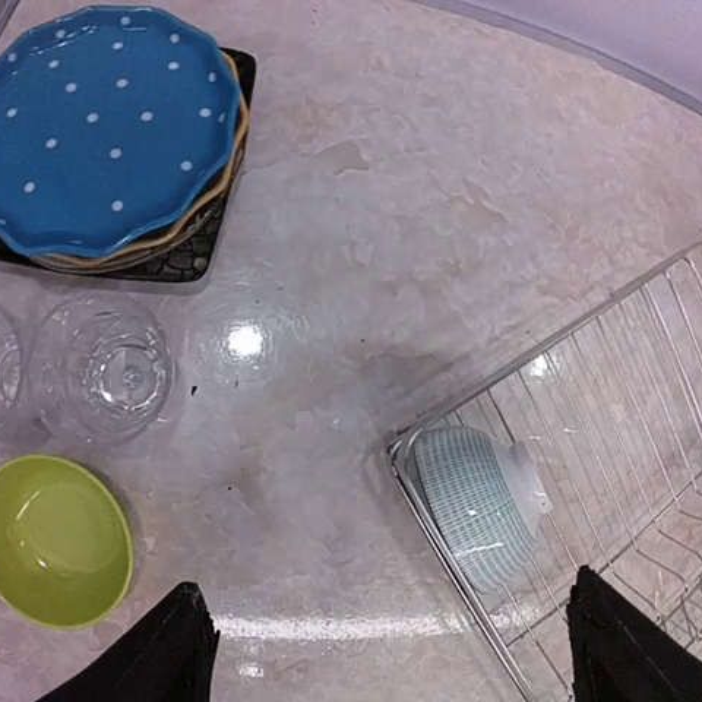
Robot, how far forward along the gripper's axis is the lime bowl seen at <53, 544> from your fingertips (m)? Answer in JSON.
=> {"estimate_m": 0.141}
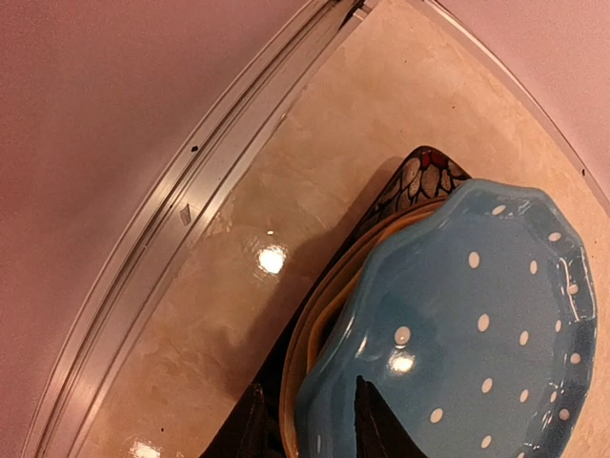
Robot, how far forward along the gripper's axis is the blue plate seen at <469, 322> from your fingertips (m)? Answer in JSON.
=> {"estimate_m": 0.036}
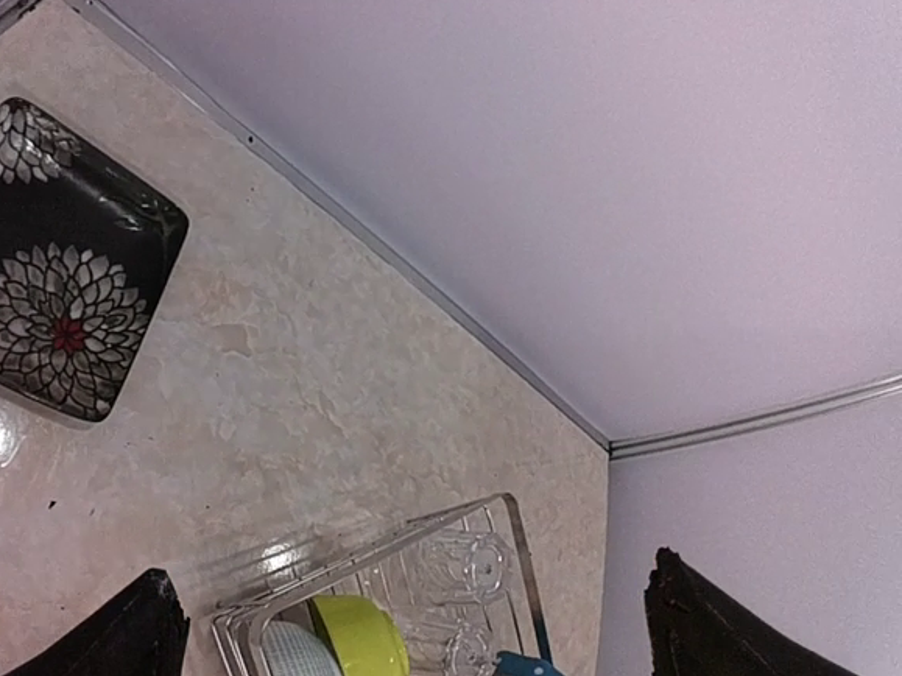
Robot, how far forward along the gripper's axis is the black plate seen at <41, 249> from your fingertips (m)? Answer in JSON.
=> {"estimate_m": 0.264}
